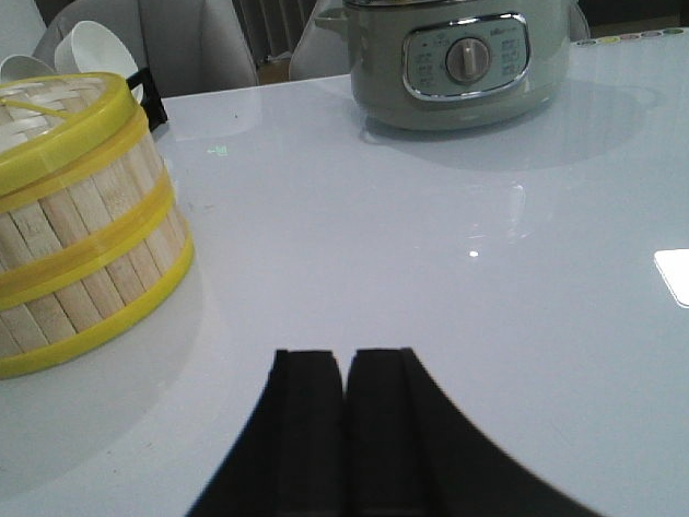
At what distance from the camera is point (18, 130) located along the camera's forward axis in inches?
13.30

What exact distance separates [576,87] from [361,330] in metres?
0.462

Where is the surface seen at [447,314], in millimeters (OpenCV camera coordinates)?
(67, 36, 351)

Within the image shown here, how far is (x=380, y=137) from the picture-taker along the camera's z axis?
0.614 metres

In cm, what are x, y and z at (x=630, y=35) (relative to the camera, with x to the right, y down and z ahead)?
(40.3, -31.5, 76.2)

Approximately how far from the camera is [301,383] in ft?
0.328

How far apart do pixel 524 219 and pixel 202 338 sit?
0.263 m

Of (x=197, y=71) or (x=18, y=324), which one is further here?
(x=197, y=71)

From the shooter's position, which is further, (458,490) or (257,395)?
(257,395)

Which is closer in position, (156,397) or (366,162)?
(156,397)

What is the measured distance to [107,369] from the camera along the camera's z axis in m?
0.366

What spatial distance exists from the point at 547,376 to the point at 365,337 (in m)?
0.109

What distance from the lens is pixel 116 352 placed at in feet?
1.243

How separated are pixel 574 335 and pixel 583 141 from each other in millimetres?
273

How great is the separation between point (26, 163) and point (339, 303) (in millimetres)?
214

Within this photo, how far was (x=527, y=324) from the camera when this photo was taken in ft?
1.097

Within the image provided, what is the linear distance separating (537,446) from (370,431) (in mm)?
212

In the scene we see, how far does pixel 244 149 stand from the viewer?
2.146 feet

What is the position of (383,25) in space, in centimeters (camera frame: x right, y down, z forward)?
(3.8, -22.9, 52.6)

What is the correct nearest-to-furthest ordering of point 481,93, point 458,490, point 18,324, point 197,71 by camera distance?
1. point 458,490
2. point 18,324
3. point 481,93
4. point 197,71

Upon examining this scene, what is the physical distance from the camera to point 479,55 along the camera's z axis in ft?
1.655

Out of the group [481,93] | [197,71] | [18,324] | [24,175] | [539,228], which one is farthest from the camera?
[197,71]

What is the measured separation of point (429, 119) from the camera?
55.8 cm
